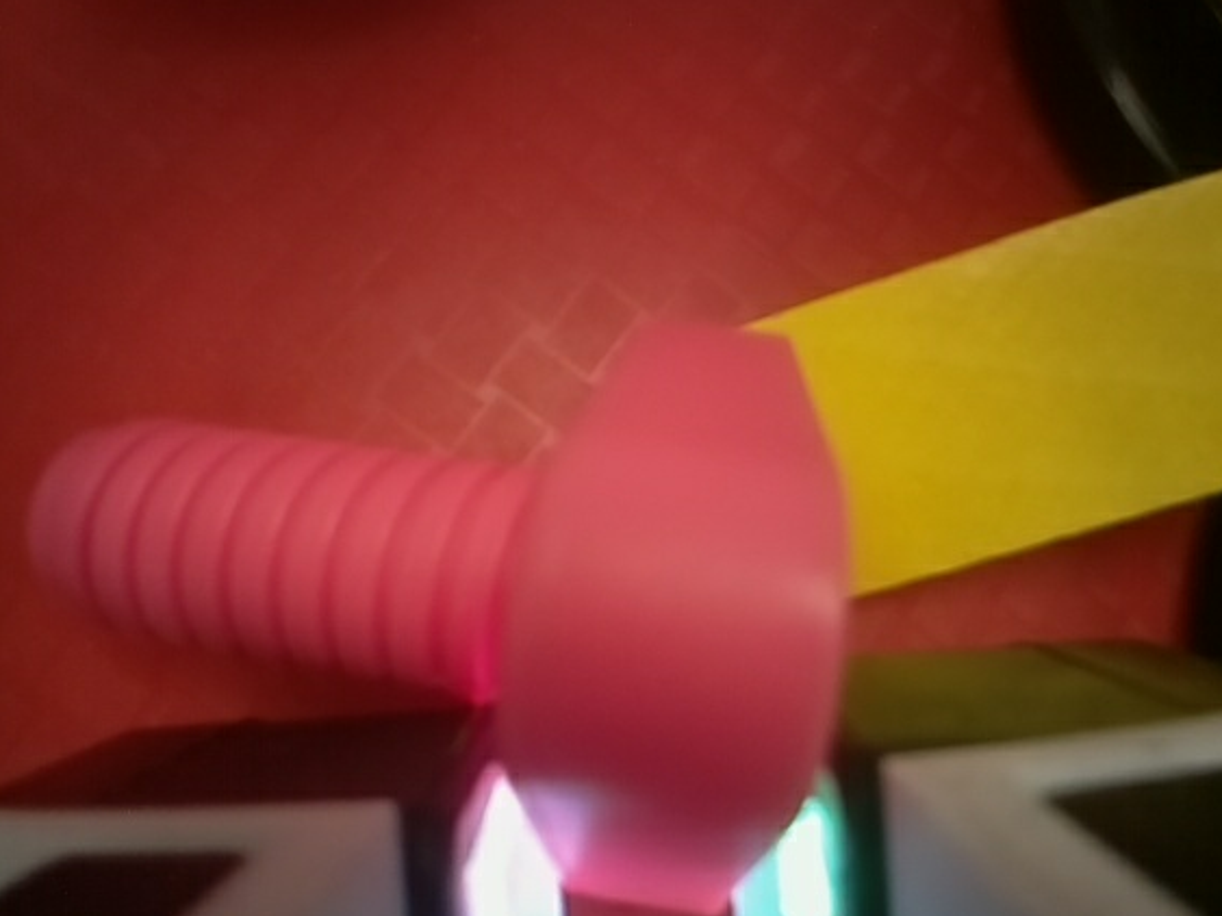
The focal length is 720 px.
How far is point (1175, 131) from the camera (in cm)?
7.9
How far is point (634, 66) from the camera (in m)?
0.082
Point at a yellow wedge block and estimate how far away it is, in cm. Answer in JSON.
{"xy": [1149, 352], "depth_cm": 6.5}
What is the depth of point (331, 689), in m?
0.070
